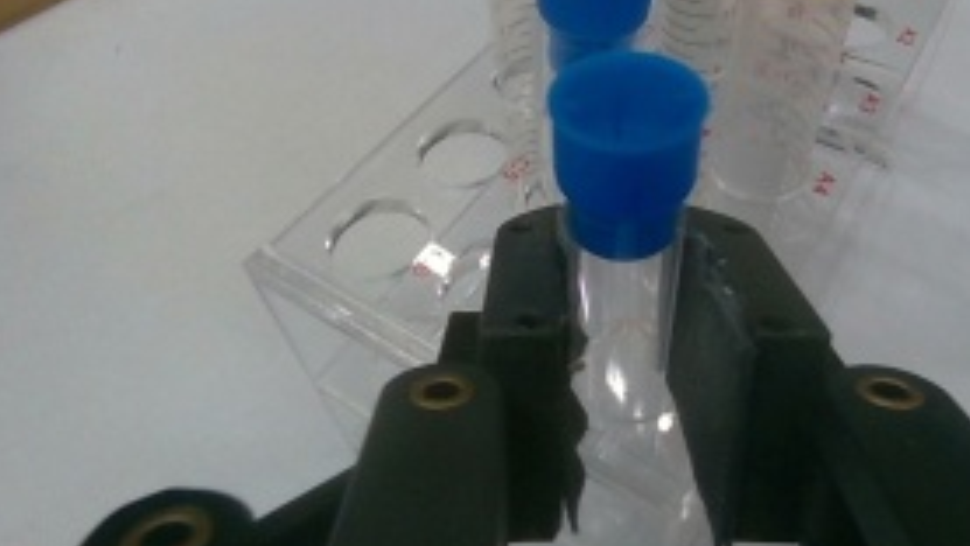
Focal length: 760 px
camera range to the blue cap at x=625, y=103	7 centimetres.
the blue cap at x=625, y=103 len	2 centimetres.
